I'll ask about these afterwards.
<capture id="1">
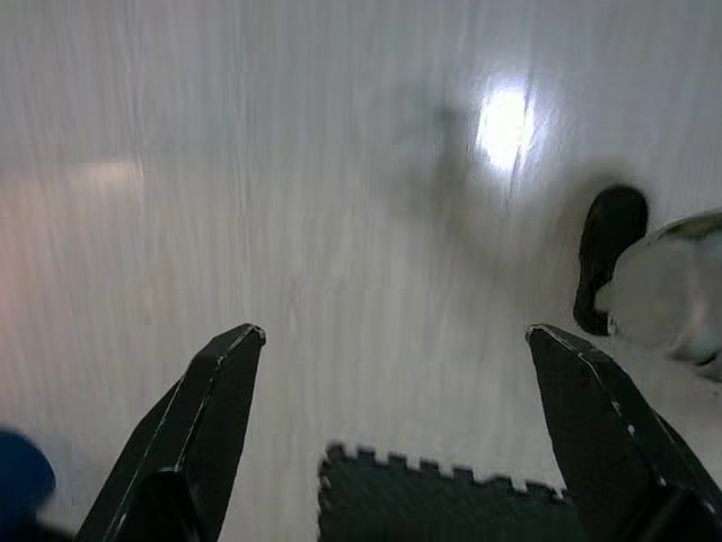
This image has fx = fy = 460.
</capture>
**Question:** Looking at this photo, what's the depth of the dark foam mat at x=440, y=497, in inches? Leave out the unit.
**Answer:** 29.4

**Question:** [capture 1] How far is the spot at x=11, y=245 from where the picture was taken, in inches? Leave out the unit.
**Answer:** 33.2

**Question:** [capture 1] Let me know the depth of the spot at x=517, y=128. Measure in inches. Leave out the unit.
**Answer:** 22.8

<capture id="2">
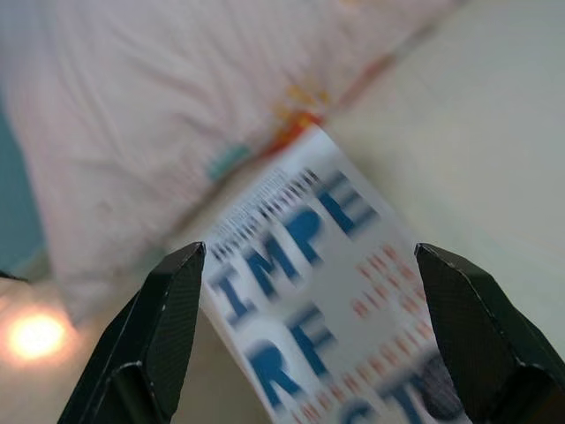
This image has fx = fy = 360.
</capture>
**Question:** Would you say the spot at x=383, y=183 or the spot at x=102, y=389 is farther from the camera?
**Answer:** spot at x=383, y=183

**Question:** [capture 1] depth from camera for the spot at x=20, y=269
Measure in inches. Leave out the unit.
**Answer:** 33.5

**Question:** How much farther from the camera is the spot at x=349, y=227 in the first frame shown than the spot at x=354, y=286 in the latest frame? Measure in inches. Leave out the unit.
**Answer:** 17.9

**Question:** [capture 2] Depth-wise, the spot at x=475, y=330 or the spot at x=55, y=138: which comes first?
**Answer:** spot at x=475, y=330

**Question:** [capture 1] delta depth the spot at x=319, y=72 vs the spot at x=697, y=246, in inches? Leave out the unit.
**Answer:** 13.2

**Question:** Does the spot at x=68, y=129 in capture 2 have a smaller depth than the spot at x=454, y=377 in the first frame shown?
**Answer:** yes

